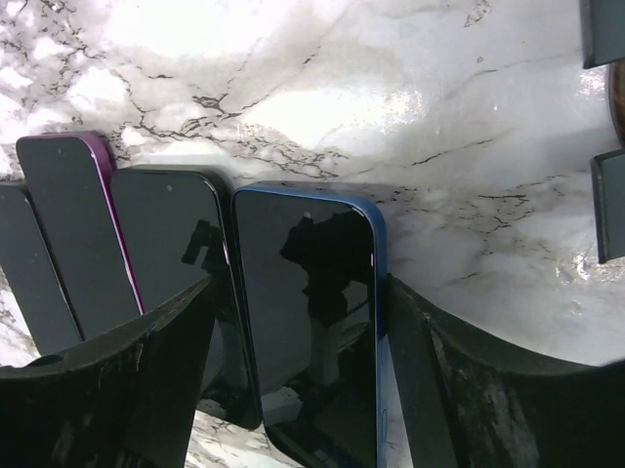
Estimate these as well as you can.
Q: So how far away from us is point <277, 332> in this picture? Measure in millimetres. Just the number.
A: 175
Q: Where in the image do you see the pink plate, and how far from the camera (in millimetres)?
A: no pink plate in this image
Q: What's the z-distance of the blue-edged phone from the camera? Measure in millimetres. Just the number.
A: 165
